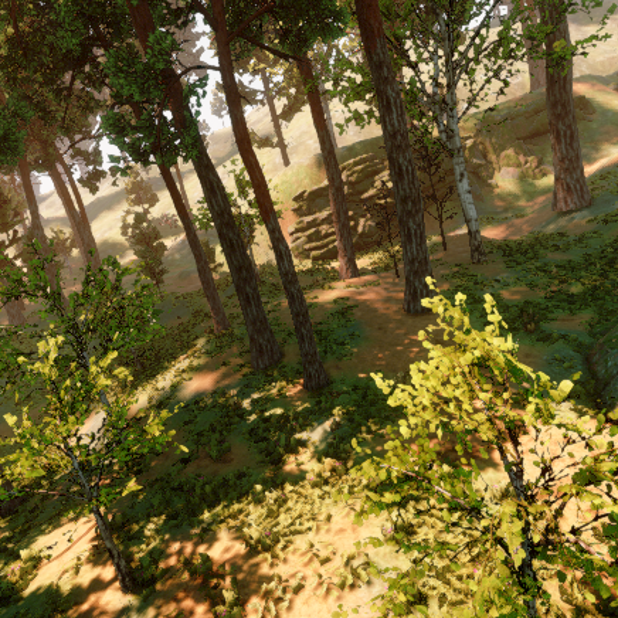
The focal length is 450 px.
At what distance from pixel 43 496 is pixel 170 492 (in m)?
5.79

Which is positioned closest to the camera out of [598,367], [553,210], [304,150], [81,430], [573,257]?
[598,367]

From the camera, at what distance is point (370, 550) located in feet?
29.5

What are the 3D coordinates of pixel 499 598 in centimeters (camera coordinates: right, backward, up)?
(172, -423, -265)

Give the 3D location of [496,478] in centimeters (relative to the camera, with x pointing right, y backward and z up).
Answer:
(411, -1028, -376)

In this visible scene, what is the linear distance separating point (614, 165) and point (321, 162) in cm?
2136

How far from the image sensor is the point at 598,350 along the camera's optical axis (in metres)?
13.6

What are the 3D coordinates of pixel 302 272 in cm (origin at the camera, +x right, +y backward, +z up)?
(-55, -3160, 249)

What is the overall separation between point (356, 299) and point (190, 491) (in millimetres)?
13107

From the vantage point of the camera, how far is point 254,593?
335 inches

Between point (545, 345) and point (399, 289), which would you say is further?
point (399, 289)

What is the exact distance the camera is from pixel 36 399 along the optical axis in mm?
24717

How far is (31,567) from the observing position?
1061 cm

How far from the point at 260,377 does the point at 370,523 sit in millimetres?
8587

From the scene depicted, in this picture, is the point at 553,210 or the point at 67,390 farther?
the point at 553,210

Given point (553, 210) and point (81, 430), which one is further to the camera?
point (553, 210)

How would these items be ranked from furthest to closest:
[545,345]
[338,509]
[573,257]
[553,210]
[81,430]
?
[553,210] > [573,257] > [81,430] > [545,345] > [338,509]

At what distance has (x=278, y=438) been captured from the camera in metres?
13.0

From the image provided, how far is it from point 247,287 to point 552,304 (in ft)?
38.4

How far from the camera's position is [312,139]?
6259 centimetres

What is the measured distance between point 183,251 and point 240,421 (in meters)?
35.0

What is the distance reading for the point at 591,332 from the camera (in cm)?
1524

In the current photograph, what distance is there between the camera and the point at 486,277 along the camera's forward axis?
2199cm
